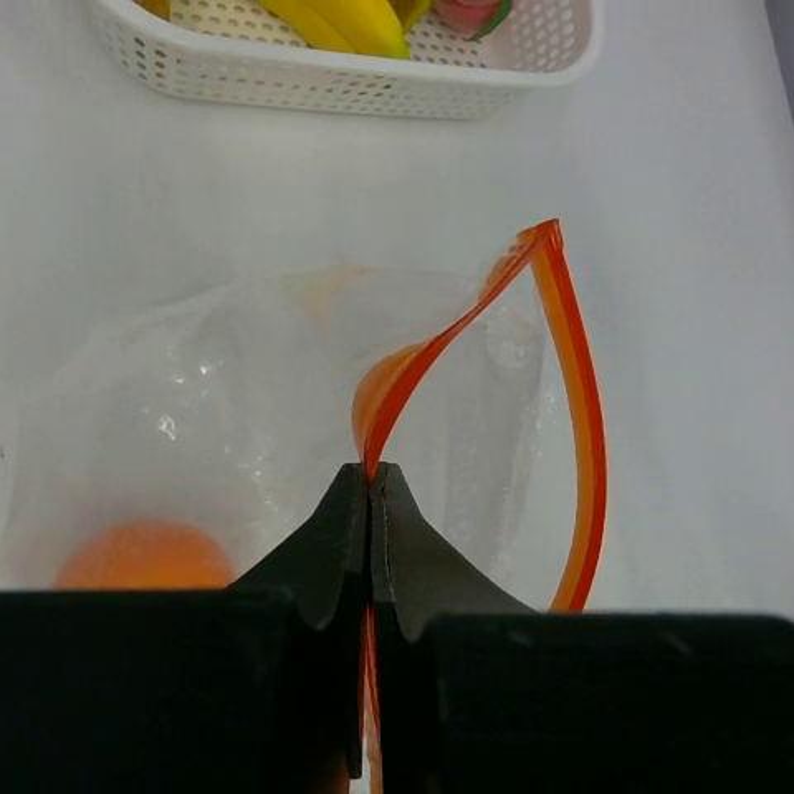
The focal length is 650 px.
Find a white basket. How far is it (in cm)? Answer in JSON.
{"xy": [222, 50], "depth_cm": 32.7}
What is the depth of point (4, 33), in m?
0.367
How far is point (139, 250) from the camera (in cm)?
37.8
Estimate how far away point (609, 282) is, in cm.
52.3
